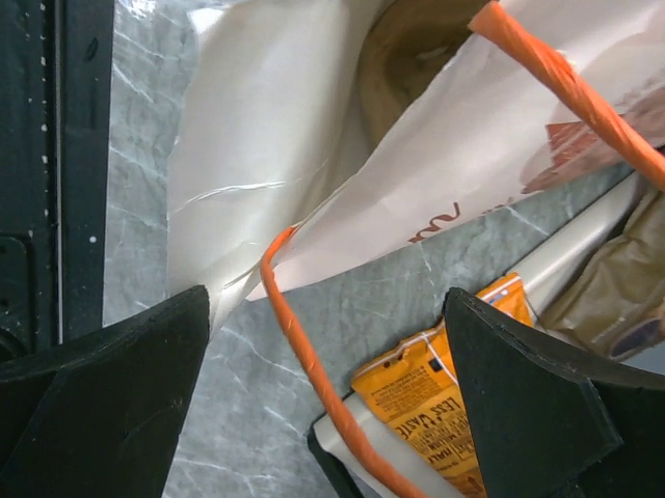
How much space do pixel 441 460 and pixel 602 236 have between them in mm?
252

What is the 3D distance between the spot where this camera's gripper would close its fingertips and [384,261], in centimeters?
20.8

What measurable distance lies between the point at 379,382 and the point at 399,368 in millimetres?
21

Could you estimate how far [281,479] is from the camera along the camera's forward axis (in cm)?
41.0

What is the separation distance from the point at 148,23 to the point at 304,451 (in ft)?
1.271

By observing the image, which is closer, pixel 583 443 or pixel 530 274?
pixel 583 443

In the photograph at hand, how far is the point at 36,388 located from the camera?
6.6 cm

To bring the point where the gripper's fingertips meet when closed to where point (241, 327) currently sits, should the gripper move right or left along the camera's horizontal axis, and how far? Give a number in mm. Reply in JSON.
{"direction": "left", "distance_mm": 78}

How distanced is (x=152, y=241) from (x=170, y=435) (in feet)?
0.720

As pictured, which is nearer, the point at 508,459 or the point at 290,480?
the point at 508,459

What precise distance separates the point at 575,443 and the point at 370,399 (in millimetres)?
306

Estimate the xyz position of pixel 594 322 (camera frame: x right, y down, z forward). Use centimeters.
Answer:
(22.1, 6.6, 35.2)

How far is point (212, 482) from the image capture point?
39.4 cm

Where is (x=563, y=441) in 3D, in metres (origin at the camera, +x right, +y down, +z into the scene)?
(0.039, 0.034, 0.070)

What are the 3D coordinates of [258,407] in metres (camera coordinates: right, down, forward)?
(-0.076, 0.148, 0.376)

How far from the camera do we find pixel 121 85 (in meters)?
0.271

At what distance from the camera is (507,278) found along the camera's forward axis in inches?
13.50

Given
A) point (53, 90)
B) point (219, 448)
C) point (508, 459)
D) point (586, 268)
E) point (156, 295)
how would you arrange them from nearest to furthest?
point (508, 459)
point (53, 90)
point (156, 295)
point (586, 268)
point (219, 448)

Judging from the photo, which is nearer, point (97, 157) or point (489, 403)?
point (489, 403)

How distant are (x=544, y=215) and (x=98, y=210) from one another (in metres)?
0.373

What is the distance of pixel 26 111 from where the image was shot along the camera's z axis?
26.4 cm

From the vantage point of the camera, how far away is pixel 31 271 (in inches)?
11.61

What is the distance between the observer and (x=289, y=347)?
362 mm

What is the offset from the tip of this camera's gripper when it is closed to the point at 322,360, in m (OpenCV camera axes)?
(-0.011, 0.086, 0.224)

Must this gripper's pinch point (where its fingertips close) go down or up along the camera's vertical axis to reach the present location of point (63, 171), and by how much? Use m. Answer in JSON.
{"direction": "up", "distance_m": 0.071}

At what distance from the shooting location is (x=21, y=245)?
0.286 meters

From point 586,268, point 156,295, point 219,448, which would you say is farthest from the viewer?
point 219,448
